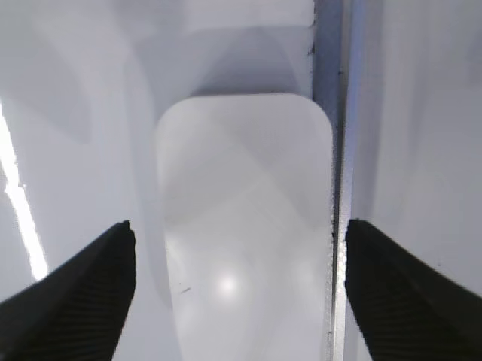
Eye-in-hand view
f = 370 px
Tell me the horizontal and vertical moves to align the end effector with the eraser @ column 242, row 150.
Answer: 2mm right / 23mm up
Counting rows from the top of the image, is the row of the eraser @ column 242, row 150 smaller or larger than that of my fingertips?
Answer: smaller
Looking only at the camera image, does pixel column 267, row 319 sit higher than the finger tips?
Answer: no
